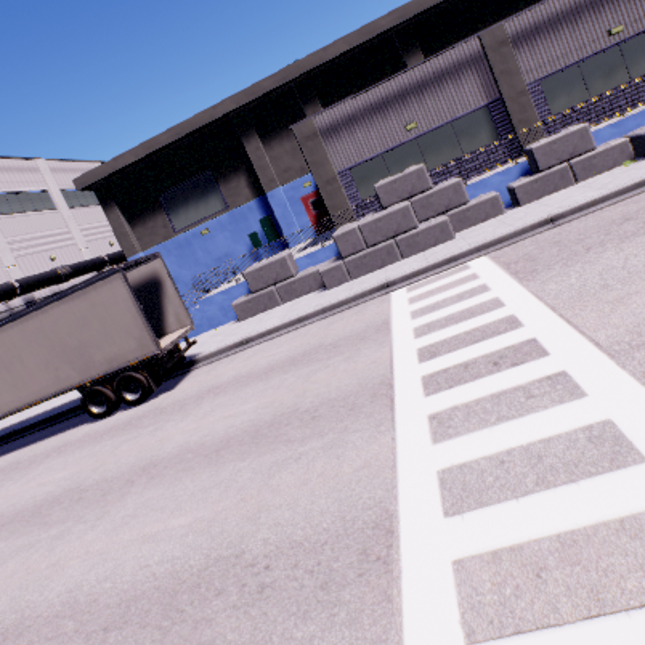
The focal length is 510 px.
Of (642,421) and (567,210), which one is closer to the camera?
(642,421)

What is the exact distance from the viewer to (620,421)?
215 inches

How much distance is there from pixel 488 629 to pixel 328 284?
15.6 meters

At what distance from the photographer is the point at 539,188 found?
1815 cm

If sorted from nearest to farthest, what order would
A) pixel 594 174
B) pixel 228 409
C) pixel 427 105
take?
pixel 228 409 < pixel 594 174 < pixel 427 105

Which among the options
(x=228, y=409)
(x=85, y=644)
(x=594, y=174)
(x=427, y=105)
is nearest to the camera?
(x=85, y=644)

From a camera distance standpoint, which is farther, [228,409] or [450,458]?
[228,409]

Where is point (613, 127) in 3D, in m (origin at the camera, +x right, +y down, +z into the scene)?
(10.31, -6.99, 18.23)

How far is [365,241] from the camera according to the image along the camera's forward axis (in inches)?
725

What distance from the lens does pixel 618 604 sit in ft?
12.1

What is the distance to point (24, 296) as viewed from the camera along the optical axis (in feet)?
103

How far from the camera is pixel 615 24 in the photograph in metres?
18.7

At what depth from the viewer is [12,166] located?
1357 inches

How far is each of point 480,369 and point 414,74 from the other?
16118 millimetres

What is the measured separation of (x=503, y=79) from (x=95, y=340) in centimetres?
1752

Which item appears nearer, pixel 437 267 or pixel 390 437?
pixel 390 437

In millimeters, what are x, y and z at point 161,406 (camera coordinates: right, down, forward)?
(-4475, 2275, 14206)

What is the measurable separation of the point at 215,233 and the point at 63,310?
1721 centimetres

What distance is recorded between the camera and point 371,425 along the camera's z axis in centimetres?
771

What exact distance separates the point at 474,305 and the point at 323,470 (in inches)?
219

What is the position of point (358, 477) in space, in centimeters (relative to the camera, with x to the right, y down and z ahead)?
(43, 188, 653)

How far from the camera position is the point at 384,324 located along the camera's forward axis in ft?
41.0

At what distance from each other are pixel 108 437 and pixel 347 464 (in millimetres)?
8940
